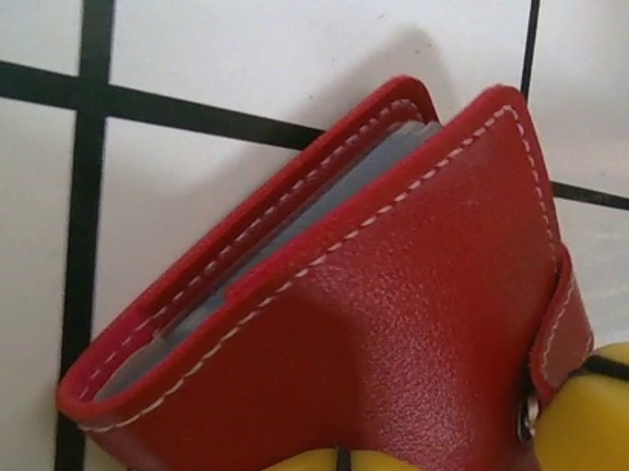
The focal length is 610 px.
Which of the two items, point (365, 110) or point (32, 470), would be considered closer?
point (32, 470)

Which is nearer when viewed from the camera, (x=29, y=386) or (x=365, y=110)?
(x=29, y=386)

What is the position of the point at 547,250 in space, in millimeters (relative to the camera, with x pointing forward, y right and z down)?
(104, 40, 3)

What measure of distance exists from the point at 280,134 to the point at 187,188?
0.060 ft

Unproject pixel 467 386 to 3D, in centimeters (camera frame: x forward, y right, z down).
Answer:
(9.7, 2.5, 2.5)

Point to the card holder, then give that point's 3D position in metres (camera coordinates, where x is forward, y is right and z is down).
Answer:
(382, 304), at (0.084, 0.010, 0.010)

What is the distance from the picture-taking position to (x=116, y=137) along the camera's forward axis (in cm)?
7.7

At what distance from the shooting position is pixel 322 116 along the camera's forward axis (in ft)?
0.326

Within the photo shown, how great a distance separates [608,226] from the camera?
0.595ft

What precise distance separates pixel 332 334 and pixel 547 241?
4.6 centimetres

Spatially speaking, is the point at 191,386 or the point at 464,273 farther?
the point at 464,273

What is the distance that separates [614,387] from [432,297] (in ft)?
0.094

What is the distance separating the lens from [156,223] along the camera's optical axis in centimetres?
8.2

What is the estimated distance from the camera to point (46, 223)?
2.84 inches

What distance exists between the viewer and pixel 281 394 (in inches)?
3.09

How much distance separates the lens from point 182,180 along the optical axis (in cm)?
8.4

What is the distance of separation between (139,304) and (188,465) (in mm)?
22

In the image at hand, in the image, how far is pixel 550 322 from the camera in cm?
10.4
